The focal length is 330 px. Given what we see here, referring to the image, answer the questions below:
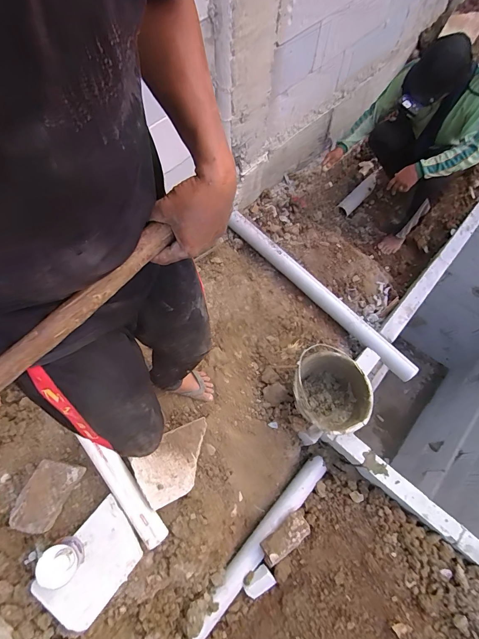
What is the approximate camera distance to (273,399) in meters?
1.337

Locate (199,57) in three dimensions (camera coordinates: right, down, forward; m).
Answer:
(-0.042, -0.273, 0.348)

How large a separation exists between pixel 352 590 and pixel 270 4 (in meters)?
1.878

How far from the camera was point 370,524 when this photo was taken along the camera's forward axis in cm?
123.2

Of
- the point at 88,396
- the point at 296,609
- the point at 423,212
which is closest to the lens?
the point at 88,396

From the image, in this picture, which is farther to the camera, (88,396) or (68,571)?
(68,571)

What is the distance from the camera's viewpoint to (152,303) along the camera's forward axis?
0.591 m

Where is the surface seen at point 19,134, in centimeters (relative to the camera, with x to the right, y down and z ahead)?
(-11.9, -10.0, 18.0)

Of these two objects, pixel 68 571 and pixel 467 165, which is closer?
pixel 68 571

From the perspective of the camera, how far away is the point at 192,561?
3.580 ft

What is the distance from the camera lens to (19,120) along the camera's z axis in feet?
0.570

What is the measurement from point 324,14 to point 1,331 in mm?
1499

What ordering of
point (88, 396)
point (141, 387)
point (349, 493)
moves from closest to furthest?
point (88, 396), point (141, 387), point (349, 493)

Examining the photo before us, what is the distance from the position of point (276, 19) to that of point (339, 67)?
0.563 meters

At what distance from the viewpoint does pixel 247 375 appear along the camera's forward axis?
1334mm

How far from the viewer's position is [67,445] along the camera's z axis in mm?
1117

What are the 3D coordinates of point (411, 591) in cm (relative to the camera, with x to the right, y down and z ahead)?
(55.0, 86.7, 107.1)

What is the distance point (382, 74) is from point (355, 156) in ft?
1.310

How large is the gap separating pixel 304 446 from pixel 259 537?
38.2cm

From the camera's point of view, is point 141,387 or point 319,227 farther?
point 319,227

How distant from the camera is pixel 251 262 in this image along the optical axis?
5.404 feet

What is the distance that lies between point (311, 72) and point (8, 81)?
1583 millimetres

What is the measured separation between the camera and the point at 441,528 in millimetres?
1185
